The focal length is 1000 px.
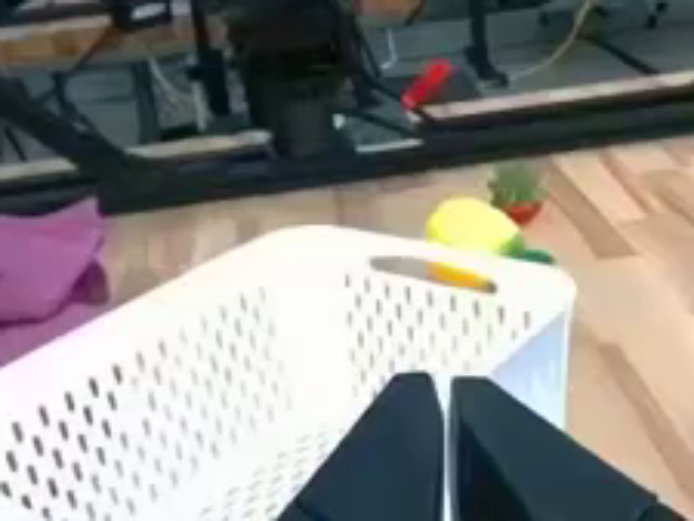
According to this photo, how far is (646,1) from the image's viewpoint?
478.4 centimetres

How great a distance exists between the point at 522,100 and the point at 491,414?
0.779 meters

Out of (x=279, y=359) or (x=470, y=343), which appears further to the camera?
(x=279, y=359)

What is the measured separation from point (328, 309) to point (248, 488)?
8.3cm

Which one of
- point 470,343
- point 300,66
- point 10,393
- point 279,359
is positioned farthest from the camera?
point 300,66

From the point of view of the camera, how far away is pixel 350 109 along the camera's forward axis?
0.780 meters

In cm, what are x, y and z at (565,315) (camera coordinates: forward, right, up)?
(33.1, 7.3, -1.8)

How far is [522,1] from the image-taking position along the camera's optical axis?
470.3 cm

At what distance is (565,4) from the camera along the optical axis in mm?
4735

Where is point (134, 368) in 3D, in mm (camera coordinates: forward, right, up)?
(380, -80, -40)

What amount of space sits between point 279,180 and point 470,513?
663mm

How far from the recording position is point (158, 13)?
5.861ft

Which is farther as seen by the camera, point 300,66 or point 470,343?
point 300,66

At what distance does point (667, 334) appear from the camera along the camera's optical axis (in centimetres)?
48.1

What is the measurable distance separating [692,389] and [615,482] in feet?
1.241

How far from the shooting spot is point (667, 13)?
484.8 cm

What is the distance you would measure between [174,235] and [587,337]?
316mm

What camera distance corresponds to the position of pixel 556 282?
35.4cm

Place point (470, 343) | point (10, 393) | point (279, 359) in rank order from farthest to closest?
point (279, 359) > point (470, 343) > point (10, 393)

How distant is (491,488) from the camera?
0.087 metres

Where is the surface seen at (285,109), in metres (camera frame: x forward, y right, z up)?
(0.744, -0.045, 0.112)

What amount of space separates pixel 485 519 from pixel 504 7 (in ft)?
15.835
